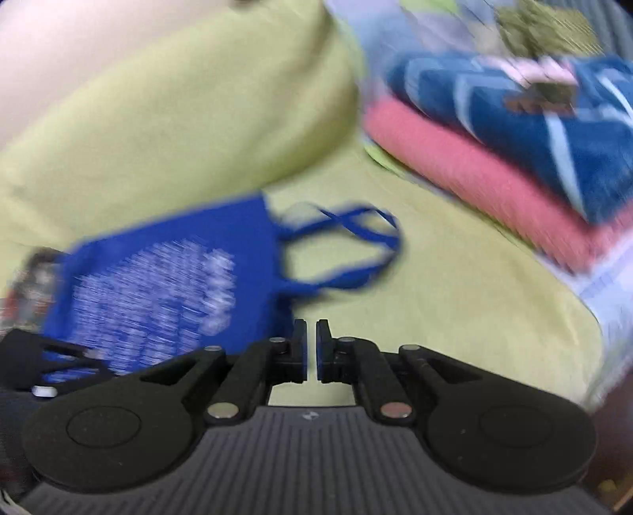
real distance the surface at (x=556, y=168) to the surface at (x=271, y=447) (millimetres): 258
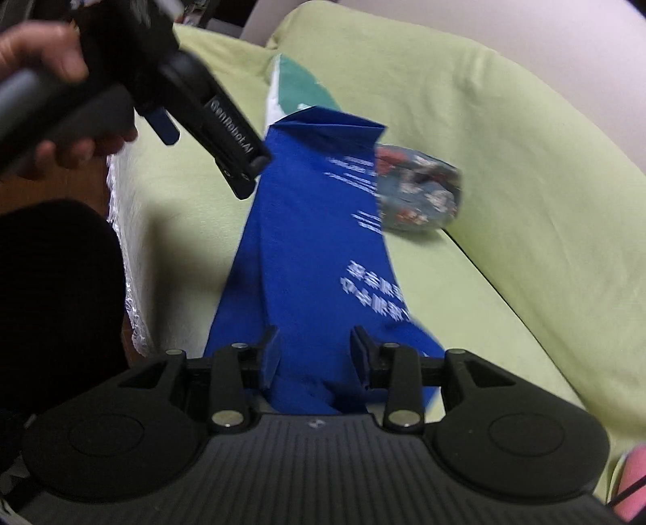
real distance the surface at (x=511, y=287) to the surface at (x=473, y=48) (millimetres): 476
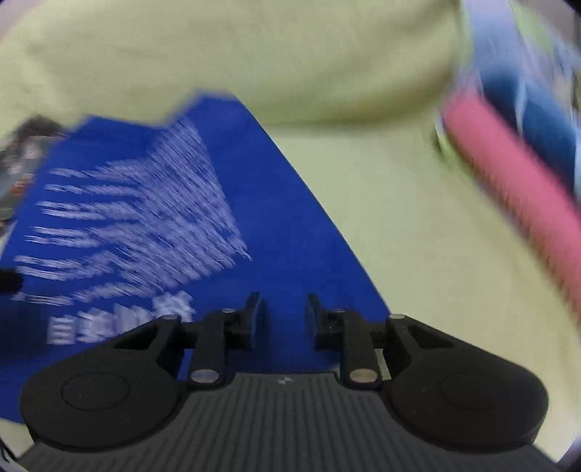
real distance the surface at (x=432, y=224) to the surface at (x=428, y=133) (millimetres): 257
